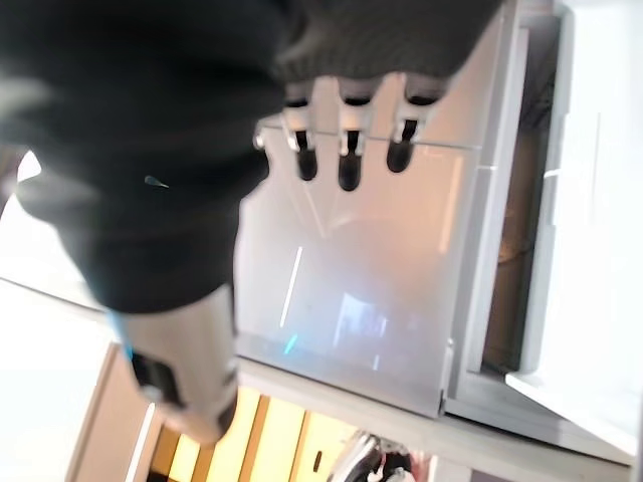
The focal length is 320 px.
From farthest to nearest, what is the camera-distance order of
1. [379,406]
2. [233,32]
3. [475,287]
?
[475,287], [379,406], [233,32]

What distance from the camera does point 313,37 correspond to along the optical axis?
0.066 metres

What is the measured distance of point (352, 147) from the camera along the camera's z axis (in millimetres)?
167

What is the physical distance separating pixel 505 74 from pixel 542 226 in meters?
0.322

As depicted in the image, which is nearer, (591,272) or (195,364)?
(195,364)

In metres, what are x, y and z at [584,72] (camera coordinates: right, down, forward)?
(0.492, -0.327, 0.557)

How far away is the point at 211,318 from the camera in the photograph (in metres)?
0.078

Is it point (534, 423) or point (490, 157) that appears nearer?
point (534, 423)

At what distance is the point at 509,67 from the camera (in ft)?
2.095

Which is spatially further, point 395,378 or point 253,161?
point 395,378

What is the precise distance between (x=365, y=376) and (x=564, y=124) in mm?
552

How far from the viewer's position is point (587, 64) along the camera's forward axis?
557 mm

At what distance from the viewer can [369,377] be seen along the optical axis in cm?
48.5

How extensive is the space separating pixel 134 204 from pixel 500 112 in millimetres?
731

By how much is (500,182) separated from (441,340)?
1.053 feet

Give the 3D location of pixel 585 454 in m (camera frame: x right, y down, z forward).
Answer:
(0.409, 0.290, 0.461)

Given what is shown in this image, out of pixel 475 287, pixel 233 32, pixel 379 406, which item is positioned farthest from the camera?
pixel 475 287

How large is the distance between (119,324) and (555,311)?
0.595m

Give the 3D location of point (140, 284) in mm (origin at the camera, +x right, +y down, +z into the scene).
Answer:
(-36, 6, 68)

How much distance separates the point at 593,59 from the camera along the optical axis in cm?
55.1

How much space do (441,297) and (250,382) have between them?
31.6cm

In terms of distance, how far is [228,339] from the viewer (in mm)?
86

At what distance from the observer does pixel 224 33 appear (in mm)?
49
